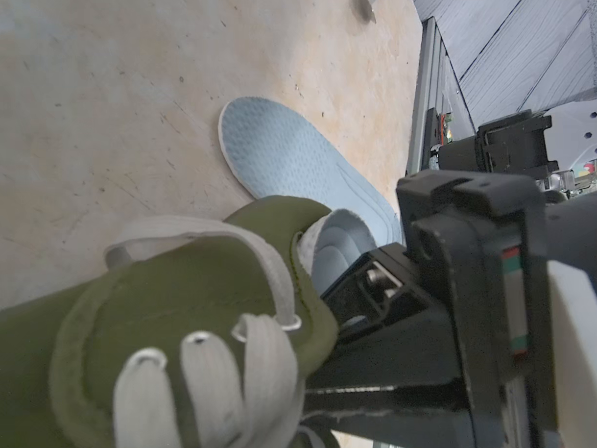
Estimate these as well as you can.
Q1. distance from the spot at pixel (531, 371) to the spot at pixel (162, 10)?
Options: 0.143 m | 0.220 m | 0.338 m | 0.519 m
A1. 0.220 m

Q2. As seen in the photo, which lies farther from the camera: the spot at pixel (162, 10) or the spot at pixel (438, 365)?
Options: the spot at pixel (438, 365) | the spot at pixel (162, 10)
A2. the spot at pixel (162, 10)

Q3. I need to know which is nearer the camera, the spot at pixel (394, 421) or the spot at pixel (305, 65).
Options: the spot at pixel (394, 421) | the spot at pixel (305, 65)
A3. the spot at pixel (394, 421)

Q4. What is the depth value of the spot at pixel (338, 186)?
Options: 0.603 m | 0.202 m | 0.419 m | 0.291 m
A4. 0.291 m

Q5. From the camera, how far is the spot at pixel (531, 371)?
Options: 0.177 m | 0.092 m | 0.048 m | 0.338 m
A5. 0.092 m

Q6. If I'm looking through this camera, how far away is the spot at pixel (166, 10)?
Options: 0.711 m | 1.395 m | 0.363 m | 0.185 m
A6. 0.185 m

